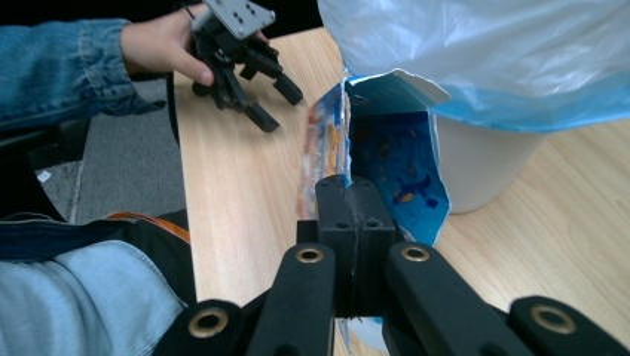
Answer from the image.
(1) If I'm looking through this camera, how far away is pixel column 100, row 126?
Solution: 137.7 centimeters.
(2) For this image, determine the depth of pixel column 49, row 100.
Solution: 36.2 centimeters.
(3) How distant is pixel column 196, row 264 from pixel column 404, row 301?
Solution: 28.3 centimeters.
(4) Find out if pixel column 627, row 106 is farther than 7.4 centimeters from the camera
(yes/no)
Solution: Yes.
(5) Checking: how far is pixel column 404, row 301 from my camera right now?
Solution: 6.5 centimeters.
